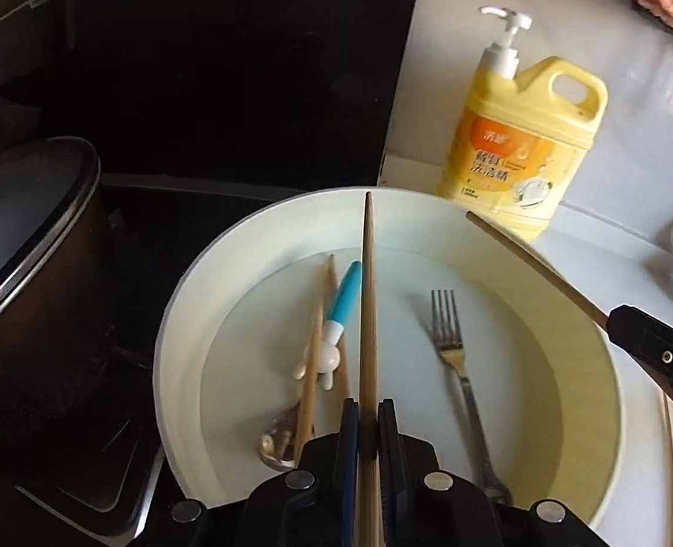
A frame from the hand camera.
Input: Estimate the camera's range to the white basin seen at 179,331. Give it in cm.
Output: 19.3 centimetres
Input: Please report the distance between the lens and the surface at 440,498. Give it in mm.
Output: 63 millimetres
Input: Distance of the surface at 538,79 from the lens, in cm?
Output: 26.0 centimetres
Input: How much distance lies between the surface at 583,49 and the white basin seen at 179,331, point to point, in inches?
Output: 18.2 inches
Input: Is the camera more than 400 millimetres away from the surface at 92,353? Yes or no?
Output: No
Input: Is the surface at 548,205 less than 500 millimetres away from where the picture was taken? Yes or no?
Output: Yes
